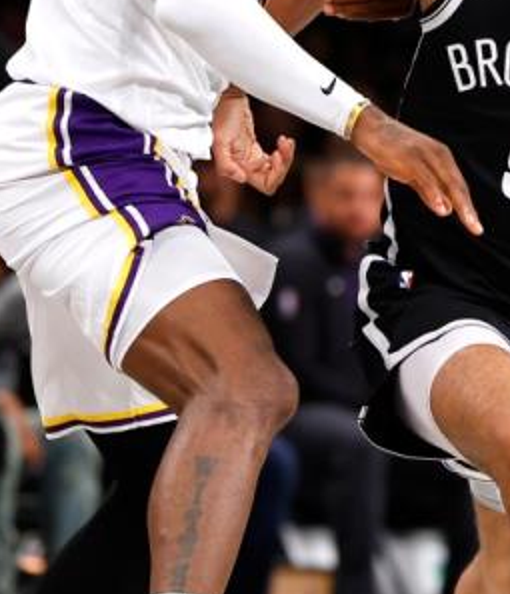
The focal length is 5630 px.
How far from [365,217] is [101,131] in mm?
11202

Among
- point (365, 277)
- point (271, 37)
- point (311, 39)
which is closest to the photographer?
point (271, 37)

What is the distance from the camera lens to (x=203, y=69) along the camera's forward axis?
932 cm

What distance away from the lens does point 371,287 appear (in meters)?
10.00

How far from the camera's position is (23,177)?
9.06 meters

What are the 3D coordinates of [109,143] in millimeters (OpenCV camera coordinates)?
(-234, -247, 9030)

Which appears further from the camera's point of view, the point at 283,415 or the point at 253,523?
the point at 253,523

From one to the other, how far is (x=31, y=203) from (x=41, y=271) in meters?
0.13

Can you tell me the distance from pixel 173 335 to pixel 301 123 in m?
15.8

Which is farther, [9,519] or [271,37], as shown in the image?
[9,519]

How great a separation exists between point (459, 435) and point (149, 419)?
51cm

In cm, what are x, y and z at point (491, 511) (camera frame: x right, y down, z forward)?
(41, 38, 988)

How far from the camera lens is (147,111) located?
9.11 meters

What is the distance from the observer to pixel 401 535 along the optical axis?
21142 millimetres

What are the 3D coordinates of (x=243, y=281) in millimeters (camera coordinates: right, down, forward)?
(-19, -26, 9136)

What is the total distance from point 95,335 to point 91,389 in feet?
1.20

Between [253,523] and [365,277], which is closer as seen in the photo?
[365,277]

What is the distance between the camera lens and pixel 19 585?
64.4ft

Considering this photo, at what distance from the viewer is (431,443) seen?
9615 millimetres

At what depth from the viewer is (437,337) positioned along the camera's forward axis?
9488 millimetres

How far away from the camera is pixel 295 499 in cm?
2067

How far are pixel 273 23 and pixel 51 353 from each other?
0.95m

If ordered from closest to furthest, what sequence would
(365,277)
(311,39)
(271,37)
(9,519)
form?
(271,37)
(365,277)
(9,519)
(311,39)
